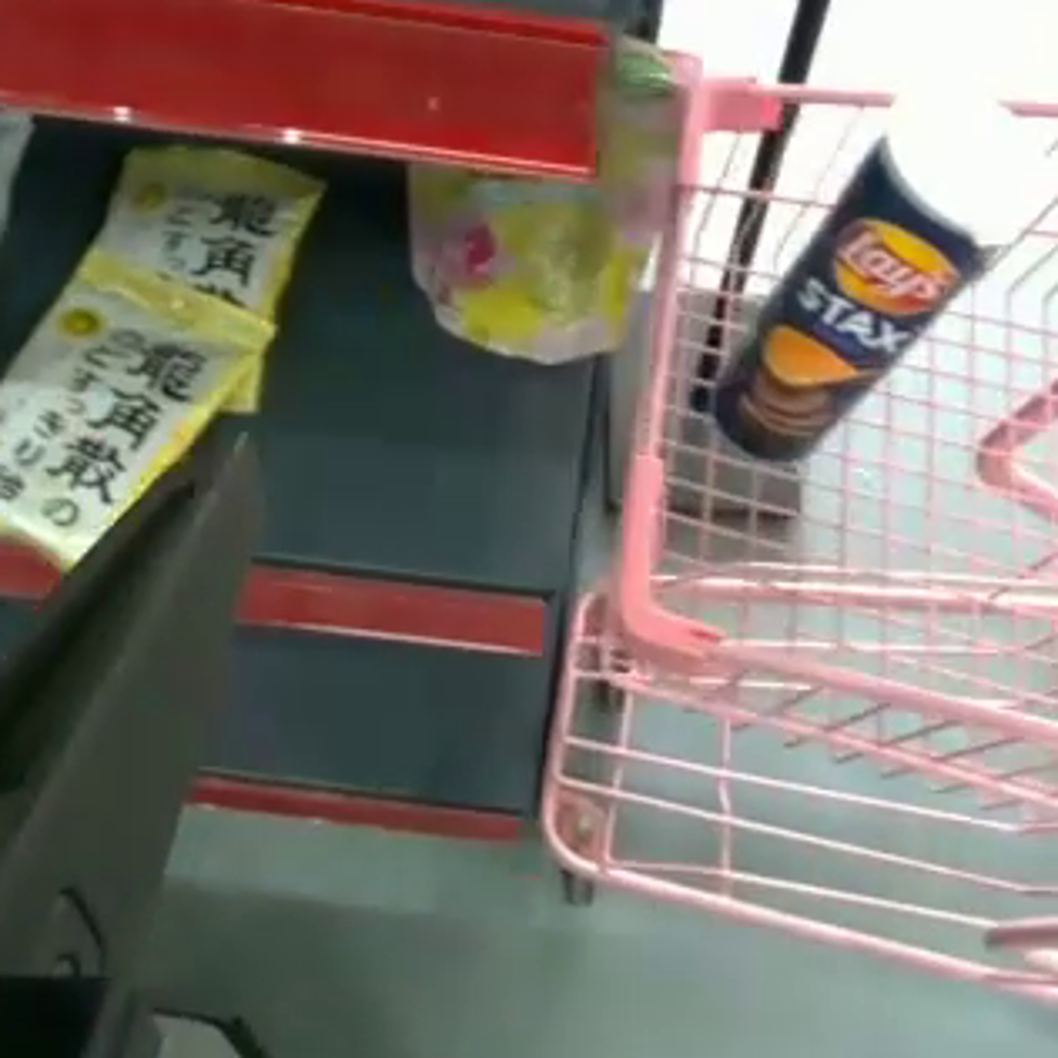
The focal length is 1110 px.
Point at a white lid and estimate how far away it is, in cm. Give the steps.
Position in the image: (965, 159)
Endpoints: (890, 110), (1031, 201)
Span in the image = √((1031 − 890)² + (201 − 110)²) = 168 px
Physical span ≈ 6.3 cm
Distance = focal length × physical span ÷ span in the image = 1110 × 6.3 ÷ 168 = 41.6 cm
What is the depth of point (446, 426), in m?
0.693
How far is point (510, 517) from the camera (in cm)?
67.0
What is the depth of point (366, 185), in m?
0.758
